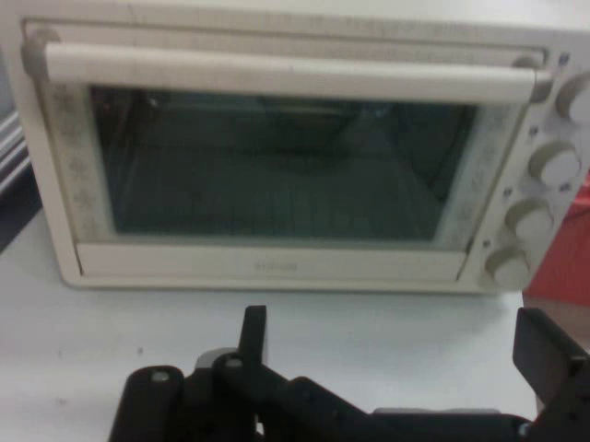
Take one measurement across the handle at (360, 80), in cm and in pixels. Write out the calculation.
Real size: about 37.4 cm
Endpoints: (23, 53), (547, 95)
Apparent size = sqrt((547 - 23)^2 + (95 - 53)^2) = 526 px
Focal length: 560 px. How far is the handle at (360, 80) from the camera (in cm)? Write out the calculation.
Depth = focal length * real size / apparent size = 560 * 37.4 / 526 = 39.8 cm
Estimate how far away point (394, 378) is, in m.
0.554
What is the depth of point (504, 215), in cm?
54.3
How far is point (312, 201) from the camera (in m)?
0.536
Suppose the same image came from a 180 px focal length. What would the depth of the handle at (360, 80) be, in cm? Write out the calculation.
Depth = focal length * real size / apparent size = 180 * 37.4 / 526 = 12.8 cm
